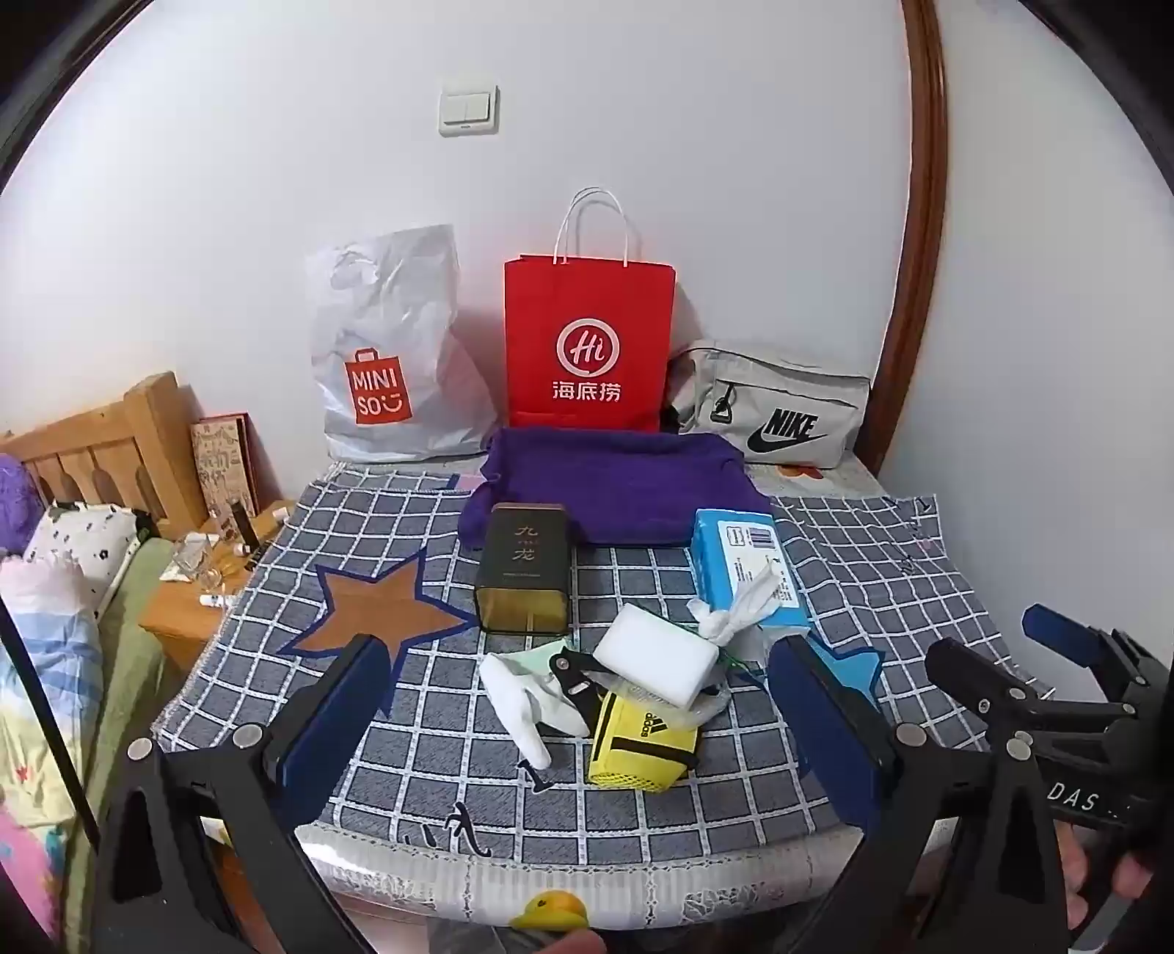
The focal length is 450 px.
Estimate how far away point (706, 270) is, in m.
0.638
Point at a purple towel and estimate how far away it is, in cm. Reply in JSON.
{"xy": [629, 488], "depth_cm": 59.3}
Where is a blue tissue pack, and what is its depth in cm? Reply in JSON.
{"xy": [731, 544], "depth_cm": 42.7}
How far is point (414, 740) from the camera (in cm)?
30.1
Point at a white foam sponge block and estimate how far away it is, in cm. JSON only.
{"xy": [654, 654], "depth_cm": 30.8}
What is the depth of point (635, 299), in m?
0.551
